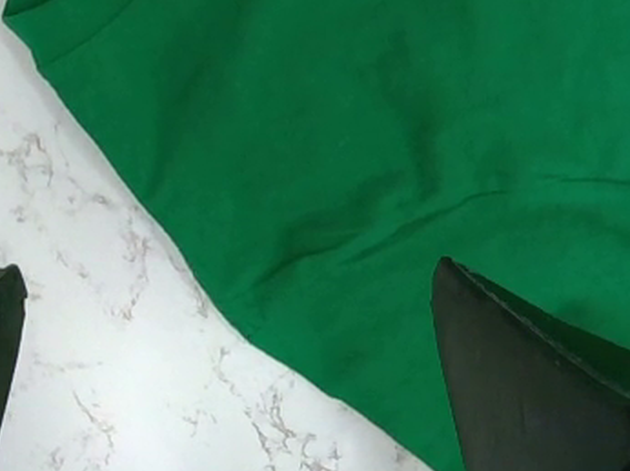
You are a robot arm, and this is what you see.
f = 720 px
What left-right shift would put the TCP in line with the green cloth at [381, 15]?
right: 0.055 metres
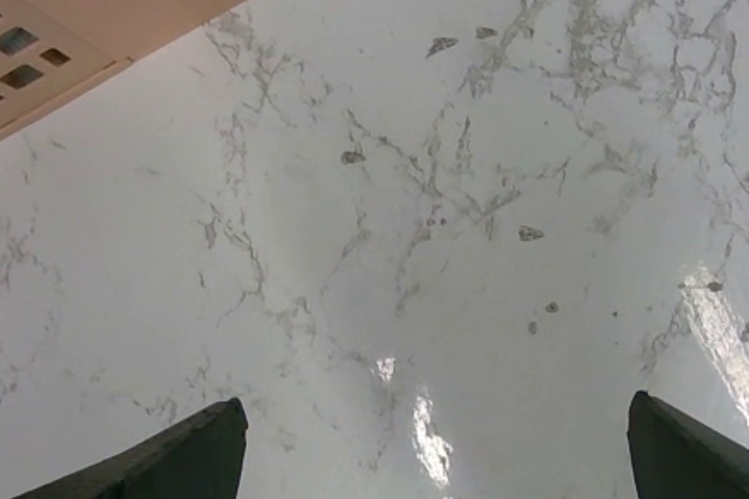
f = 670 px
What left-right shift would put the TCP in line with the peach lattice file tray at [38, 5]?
left: 0.145 metres
